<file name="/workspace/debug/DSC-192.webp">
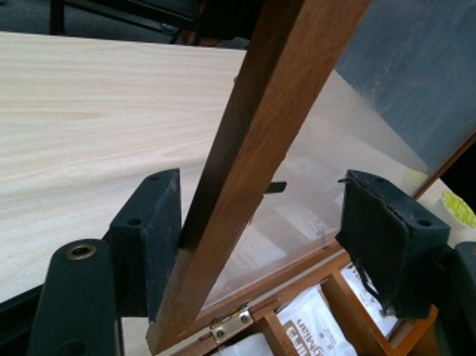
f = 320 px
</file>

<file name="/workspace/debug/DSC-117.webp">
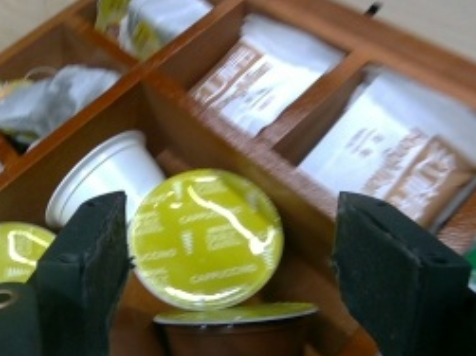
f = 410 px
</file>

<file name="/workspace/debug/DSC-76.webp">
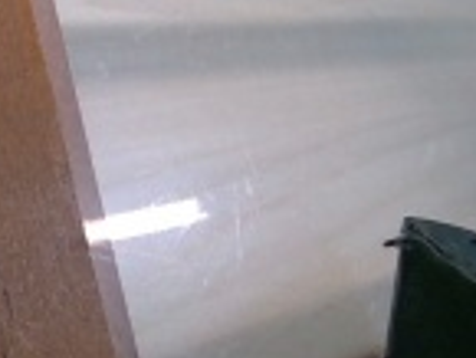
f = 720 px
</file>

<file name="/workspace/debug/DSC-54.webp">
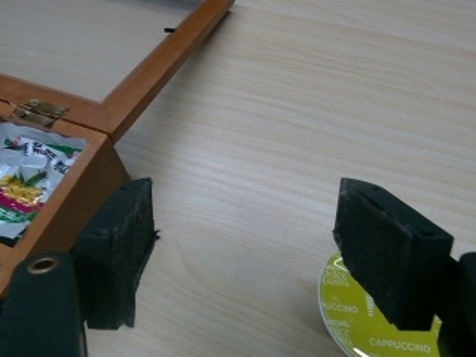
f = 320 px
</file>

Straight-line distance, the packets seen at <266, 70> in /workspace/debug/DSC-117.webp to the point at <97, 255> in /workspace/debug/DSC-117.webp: 0.13 m.
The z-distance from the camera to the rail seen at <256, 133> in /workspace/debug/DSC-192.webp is 0.07 m.
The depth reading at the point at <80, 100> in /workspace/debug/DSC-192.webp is 0.28 m.
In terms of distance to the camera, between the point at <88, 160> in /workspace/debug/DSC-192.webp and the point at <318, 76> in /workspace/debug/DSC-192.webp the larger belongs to the point at <88, 160> in /workspace/debug/DSC-192.webp.
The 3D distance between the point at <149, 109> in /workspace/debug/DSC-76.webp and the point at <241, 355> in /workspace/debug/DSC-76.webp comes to 0.07 m.
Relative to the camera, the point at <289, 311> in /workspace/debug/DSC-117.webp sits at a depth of 0.12 m.
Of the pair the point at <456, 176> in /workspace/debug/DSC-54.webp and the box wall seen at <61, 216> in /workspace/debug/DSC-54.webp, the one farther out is the point at <456, 176> in /workspace/debug/DSC-54.webp.
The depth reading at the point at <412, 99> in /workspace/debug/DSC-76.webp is 0.27 m.
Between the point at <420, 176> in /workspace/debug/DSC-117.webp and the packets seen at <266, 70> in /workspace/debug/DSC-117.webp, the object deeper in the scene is the packets seen at <266, 70> in /workspace/debug/DSC-117.webp.
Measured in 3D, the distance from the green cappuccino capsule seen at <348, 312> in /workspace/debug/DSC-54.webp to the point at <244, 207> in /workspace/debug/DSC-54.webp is 0.08 m.
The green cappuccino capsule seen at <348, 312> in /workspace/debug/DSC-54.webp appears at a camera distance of 0.13 m.
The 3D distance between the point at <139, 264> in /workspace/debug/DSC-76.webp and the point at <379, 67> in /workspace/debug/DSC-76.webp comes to 0.14 m.
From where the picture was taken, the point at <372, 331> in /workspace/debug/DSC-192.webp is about 0.20 m away.
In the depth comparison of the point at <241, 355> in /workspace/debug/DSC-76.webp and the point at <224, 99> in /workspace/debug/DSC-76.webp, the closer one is the point at <241, 355> in /workspace/debug/DSC-76.webp.
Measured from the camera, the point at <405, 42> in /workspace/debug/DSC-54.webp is 0.27 m away.
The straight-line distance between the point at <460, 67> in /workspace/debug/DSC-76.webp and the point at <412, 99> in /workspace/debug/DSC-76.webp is 0.04 m.
